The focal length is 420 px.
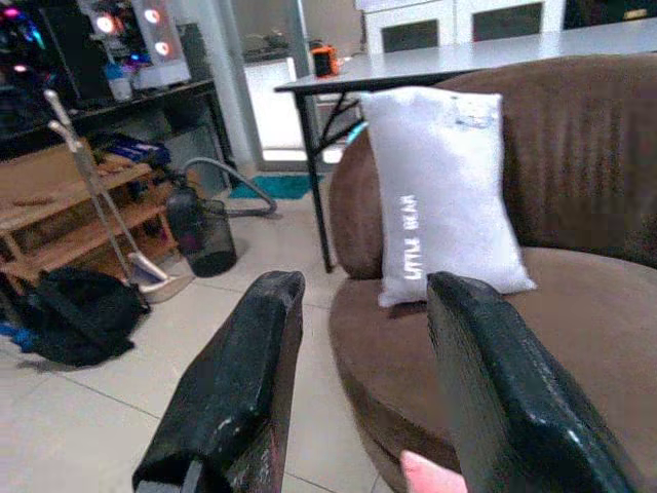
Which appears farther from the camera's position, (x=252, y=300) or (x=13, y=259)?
(x=13, y=259)

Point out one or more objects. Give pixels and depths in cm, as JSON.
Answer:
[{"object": "sofa", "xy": [605, 154], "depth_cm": 79.3}]

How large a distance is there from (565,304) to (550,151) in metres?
0.33

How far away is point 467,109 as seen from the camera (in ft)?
2.49

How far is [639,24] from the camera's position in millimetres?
1197

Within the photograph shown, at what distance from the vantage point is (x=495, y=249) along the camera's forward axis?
706 millimetres

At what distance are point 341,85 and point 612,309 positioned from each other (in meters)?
0.87

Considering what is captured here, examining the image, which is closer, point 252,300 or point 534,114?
point 252,300

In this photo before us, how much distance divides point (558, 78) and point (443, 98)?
0.904ft

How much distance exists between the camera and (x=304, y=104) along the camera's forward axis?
1302 mm

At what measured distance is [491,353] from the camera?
6.7 cm

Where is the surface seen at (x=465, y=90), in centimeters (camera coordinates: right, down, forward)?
(28.6, -34.1, 90.7)

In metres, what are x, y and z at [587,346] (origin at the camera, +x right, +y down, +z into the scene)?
(0.370, 0.145, 0.607)

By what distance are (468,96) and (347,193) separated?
29.1cm

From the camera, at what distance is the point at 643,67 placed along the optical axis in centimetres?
78.2

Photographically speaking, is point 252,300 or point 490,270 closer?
point 252,300

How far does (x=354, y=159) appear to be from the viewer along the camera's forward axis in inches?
33.37

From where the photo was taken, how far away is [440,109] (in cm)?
75.3
